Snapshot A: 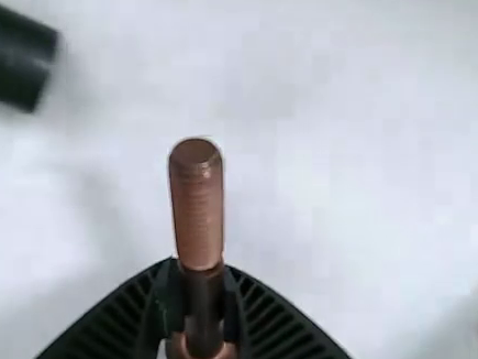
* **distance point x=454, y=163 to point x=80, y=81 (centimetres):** 12.0
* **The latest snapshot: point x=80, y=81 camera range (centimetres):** 12.0
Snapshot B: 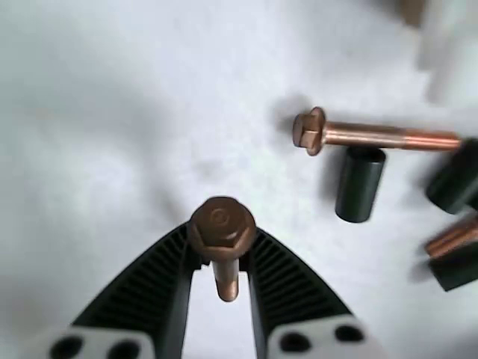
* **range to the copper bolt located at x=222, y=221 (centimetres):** 10.4
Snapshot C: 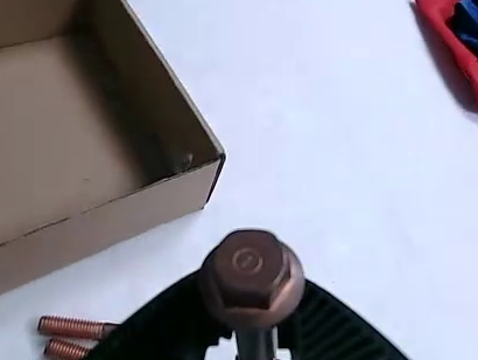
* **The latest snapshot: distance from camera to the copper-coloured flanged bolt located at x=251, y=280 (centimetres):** 10.3
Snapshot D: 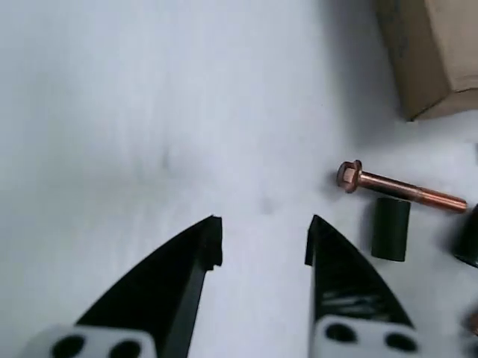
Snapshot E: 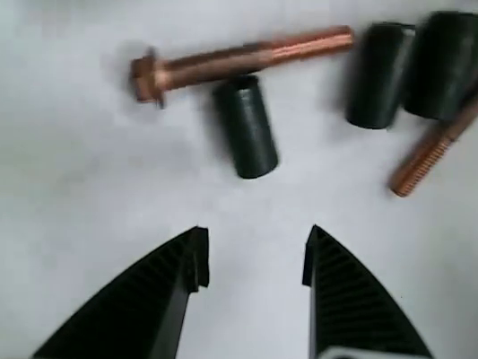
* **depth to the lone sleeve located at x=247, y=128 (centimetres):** 14.4
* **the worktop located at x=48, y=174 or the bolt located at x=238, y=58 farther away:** worktop
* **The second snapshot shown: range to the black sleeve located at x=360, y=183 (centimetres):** 15.4
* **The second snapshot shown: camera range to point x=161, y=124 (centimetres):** 15.2
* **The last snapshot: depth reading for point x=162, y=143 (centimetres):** 16.2
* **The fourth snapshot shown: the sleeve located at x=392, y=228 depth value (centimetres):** 18.8
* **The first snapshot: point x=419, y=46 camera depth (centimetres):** 14.5
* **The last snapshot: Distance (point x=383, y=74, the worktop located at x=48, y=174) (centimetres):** 13.4
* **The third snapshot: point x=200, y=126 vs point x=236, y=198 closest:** point x=200, y=126
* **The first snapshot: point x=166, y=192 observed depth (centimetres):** 13.9
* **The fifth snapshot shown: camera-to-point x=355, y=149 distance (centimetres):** 16.6
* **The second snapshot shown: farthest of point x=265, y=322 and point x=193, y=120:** point x=193, y=120
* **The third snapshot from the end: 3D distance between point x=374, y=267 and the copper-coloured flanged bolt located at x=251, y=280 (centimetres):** 24.5
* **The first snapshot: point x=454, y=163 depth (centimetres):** 16.7
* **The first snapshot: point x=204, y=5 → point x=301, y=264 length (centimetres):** 8.6
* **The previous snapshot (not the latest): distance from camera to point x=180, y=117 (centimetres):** 22.1
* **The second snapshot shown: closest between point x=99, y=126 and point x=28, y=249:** point x=99, y=126
